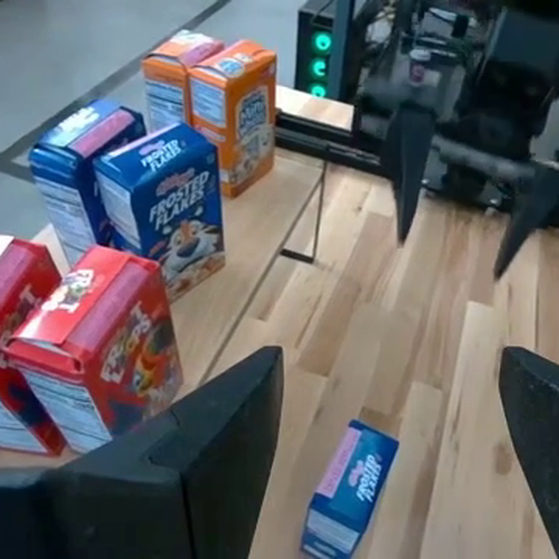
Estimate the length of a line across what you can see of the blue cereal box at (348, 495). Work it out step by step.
Real span ~ 3.9 cm
Edge pixels: (322, 482), (373, 508)
Apparent span = sqrt((373 - 322)**2 + (508 - 482)**2) = 57 px
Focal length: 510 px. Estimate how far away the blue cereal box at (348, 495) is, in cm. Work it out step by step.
Depth = focal length * real span / apparent span = 510 * 3.9 / 57 = 34.9 cm
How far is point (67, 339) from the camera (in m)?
0.231
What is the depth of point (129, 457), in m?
0.060
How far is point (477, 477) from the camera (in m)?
0.497
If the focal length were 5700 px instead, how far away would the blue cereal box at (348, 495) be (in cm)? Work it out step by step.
Depth = focal length * real span / apparent span = 5700 * 3.9 / 57 = 390.0 cm
